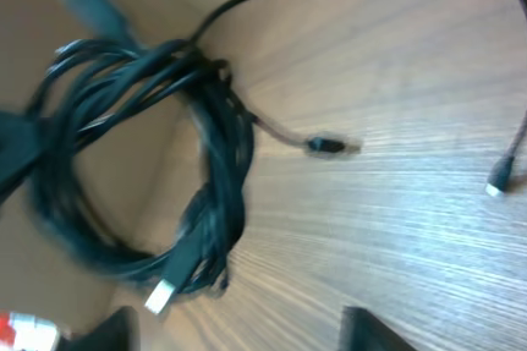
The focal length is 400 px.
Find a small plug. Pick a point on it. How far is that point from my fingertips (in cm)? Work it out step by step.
Where the fingertips would meet: at (244, 325), depth: about 9.5 cm
Small plug: at (498, 182), depth: about 24.8 cm
Forward = object depth - fingertip depth = 24.8 - 9.5 = 15.3 cm
Right of the fingertips: about 15.9 cm
Down from the fingertips: about -3.3 cm
Total distance = sqrt(forward^2 + right^2 + down^2) = sqrt(15.3^2 + 15.9^2 + (-3.3)^2) = 22.3 cm
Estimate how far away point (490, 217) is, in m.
0.244
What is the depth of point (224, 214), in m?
0.134
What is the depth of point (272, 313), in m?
0.390
